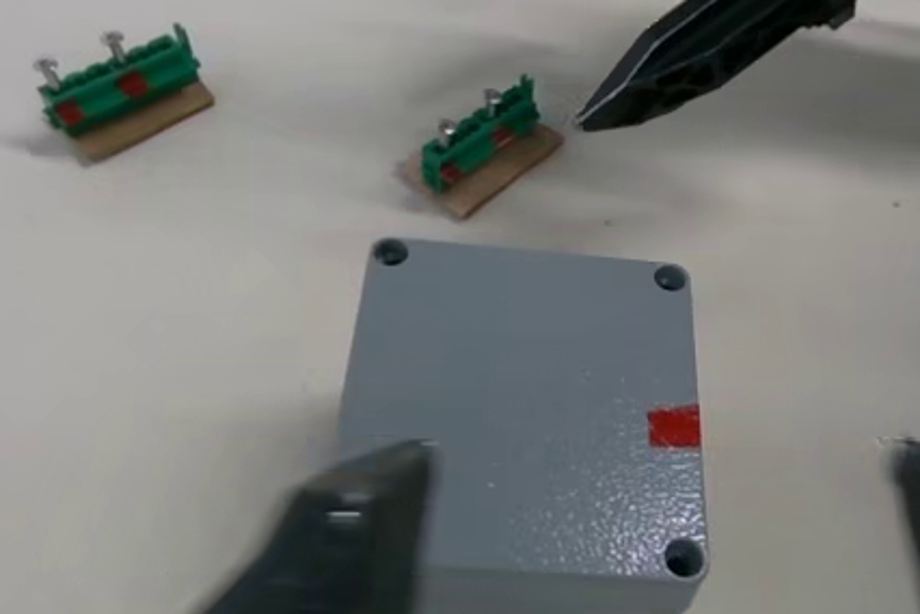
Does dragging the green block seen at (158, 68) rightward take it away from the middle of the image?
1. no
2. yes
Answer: 1
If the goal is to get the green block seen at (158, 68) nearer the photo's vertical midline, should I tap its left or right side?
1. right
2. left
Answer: 2
